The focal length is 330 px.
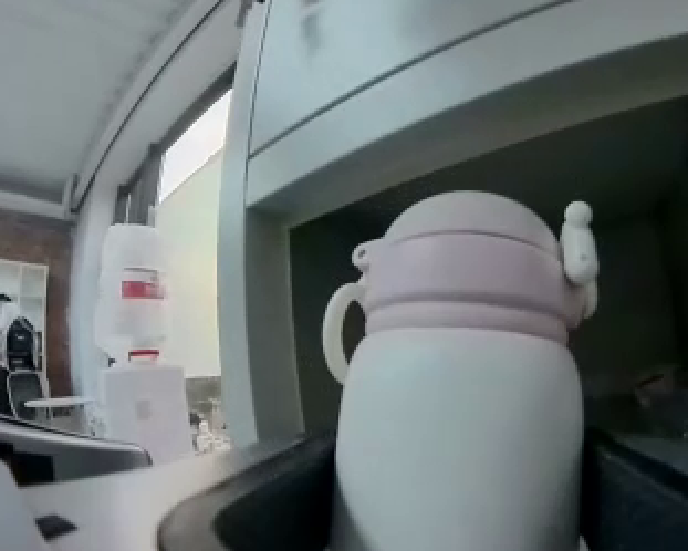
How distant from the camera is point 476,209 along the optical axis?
75 mm

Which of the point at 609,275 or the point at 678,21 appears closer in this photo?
the point at 678,21

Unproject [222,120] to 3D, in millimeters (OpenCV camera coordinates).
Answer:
(-788, -930, 2028)

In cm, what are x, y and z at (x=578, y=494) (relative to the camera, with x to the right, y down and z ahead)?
(5.5, 5.8, 6.2)

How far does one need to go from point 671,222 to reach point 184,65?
2.539 meters

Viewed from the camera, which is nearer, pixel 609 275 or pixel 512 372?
pixel 512 372

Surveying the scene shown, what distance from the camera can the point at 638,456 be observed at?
0.155ft

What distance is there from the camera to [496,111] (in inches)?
4.07

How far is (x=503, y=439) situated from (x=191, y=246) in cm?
222.7

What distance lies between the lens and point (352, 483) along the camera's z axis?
7.5cm

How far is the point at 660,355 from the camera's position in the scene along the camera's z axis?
0.974 feet

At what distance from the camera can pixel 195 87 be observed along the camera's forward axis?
2148mm

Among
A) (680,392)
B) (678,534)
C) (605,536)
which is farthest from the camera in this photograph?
(680,392)

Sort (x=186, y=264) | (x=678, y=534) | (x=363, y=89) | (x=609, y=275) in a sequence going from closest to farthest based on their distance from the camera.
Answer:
(x=678, y=534) < (x=363, y=89) < (x=609, y=275) < (x=186, y=264)

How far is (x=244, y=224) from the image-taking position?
0.187 metres

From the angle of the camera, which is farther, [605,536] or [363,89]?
[363,89]

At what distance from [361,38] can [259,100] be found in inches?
3.10

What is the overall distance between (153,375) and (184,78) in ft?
6.257

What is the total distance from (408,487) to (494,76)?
126 mm

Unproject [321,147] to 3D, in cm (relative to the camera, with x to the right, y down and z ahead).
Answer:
(-1.2, -5.8, 15.1)

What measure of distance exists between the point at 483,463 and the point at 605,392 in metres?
0.435

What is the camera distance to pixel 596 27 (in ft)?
0.237

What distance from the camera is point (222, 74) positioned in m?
2.053
